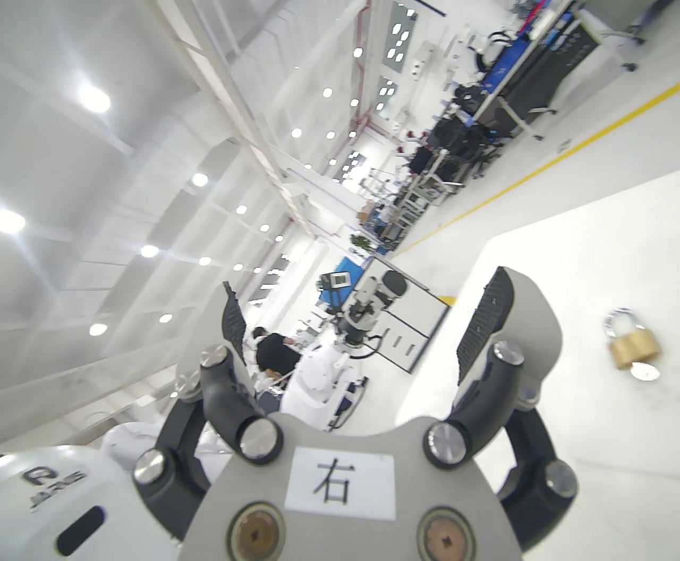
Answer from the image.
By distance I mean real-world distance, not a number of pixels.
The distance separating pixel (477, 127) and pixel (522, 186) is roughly 7.7 feet.
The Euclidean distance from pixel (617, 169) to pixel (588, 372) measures 6.2 feet.
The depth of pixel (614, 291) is 1.0 feet.
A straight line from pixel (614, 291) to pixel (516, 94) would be 11.2 feet long.
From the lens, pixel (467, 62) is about 11.7 feet away.
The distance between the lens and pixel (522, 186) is 8.4 feet.
